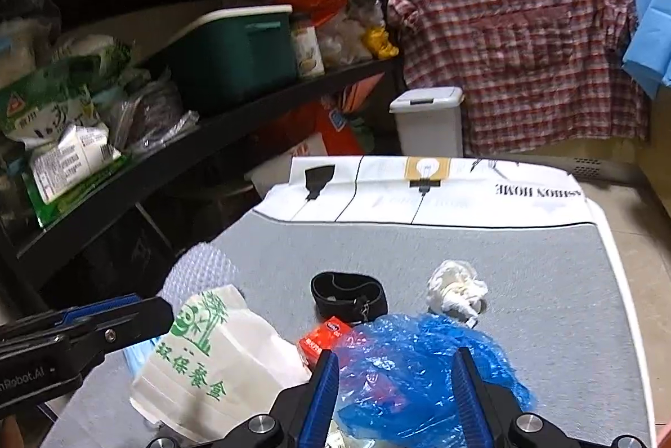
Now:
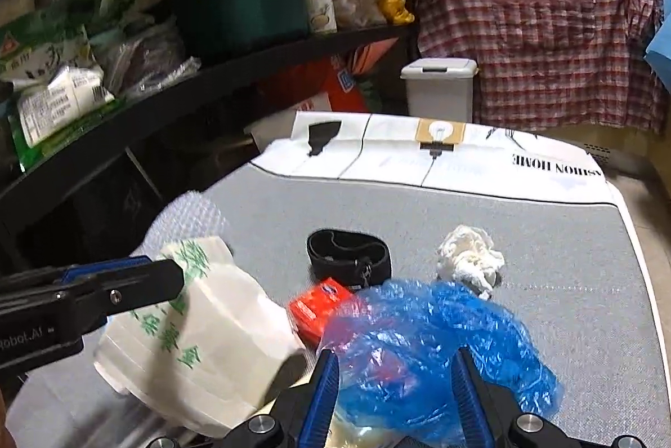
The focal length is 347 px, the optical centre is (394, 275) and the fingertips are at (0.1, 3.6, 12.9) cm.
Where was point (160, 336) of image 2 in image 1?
[190, 374]
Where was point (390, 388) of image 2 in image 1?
[383, 406]
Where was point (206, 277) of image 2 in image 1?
[226, 322]
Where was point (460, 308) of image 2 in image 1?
[441, 338]
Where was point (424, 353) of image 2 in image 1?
[410, 376]
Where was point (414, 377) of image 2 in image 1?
[402, 396]
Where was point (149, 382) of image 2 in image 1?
[184, 416]
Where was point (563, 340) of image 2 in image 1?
[542, 355]
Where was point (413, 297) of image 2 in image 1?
[401, 330]
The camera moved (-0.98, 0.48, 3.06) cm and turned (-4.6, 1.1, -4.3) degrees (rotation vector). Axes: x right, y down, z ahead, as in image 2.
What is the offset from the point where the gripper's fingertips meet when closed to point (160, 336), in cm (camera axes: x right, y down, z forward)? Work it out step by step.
Same point in image 1: (190, 374)
Lens distortion: too large to triangulate
Depth: about 14.0 cm
Right of the camera: about -11.5 cm
Down from the camera: about 3.0 cm
From the fingertips = (right, down, depth) - fingertips = (-11.5, 3.0, 14.0) - (0.1, 3.6, 12.9) = (-11.6, -0.6, 1.1) cm
If I closed now, would that point be between the fingertips? no
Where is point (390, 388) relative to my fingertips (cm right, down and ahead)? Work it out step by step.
Same point in image 1: (383, 406)
Lens distortion: small
Corrected for the turn = (383, 406) rotated by (4.6, -1.1, 4.3) degrees = (368, 374)
Parallax in x = 368 - 390 = -22 px
Pixels from centre = 368 - 394 = -26 px
Depth = (focal length * move right - pixels from centre * move ahead) / parallax = (347 * (-0.98) - (-26) * 3.06) / (-22) = (-340.06 - (-79.56)) / (-22) = -260.5 / (-22) = 11.8 cm
Right of the camera: about -0.1 cm
Down from the camera: about 4.0 cm
From the fingertips = (right, down, depth) - fingertips = (-0.1, 4.0, 11.8) - (0.1, 3.6, 12.9) = (-0.2, 0.4, -1.1) cm
If I closed now, would that point be between the fingertips? yes
